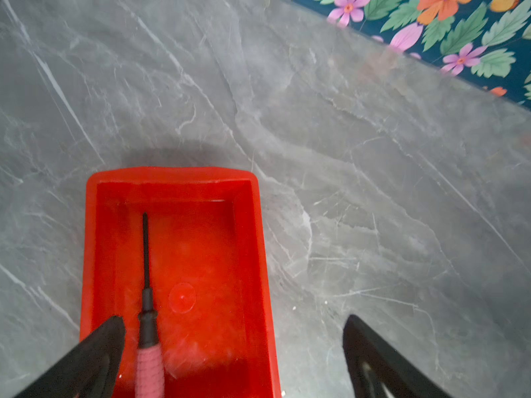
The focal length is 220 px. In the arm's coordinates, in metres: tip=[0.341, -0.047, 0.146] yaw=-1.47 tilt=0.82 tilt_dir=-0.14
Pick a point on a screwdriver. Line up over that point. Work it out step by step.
Screwdriver: pixel (149, 376)
Going straight down, the gripper lands at: (205, 299)
Offset right in the picture ≈ -0.043 m
Offset up in the picture ≈ -0.049 m
Picture right, in the arm's axes = (cos(yaw), sin(yaw)) = (cos(-1.47), sin(-1.47)) = (0.101, -0.995)
Picture up, in the arm's axes = (-sin(yaw), cos(yaw)) = (0.995, 0.101)
Move = offset right × picture right + offset up × picture up = -0.043 × (0.101, -0.995) + (-0.049) × (0.995, 0.101) = (-0.053, 0.038) m
Target = tip + move = (0.341, -0.047) + (-0.053, 0.038) = (0.288, -0.009) m
Length of the move = √((-0.053)² + 0.038²) = 0.065 m
Lined up before the move (within 0.02 m)? 0.065 ≥ 0.02, so no
